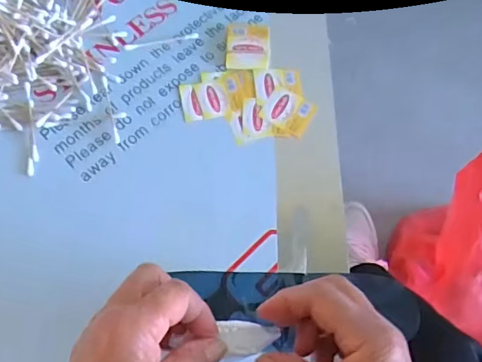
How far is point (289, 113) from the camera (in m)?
0.461
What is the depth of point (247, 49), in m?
0.480
